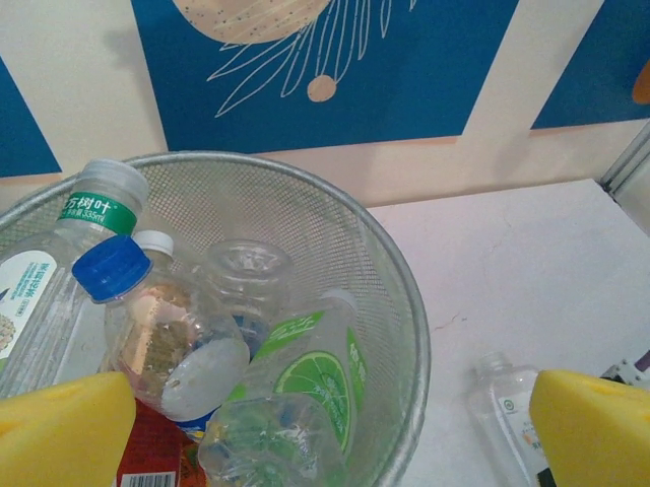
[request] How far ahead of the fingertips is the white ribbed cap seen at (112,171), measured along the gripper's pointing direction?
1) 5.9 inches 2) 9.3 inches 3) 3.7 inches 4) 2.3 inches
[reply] 1) 5.9 inches
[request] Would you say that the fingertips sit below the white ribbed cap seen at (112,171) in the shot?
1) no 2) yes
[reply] 2) yes
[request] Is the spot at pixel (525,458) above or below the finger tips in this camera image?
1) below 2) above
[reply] 1) below
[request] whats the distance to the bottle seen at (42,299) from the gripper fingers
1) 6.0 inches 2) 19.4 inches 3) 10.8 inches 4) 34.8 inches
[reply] 1) 6.0 inches
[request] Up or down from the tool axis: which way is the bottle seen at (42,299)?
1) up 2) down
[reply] 2) down
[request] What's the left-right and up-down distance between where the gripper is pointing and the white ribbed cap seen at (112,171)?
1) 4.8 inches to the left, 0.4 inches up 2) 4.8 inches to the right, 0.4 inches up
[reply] 1) 4.8 inches to the left, 0.4 inches up
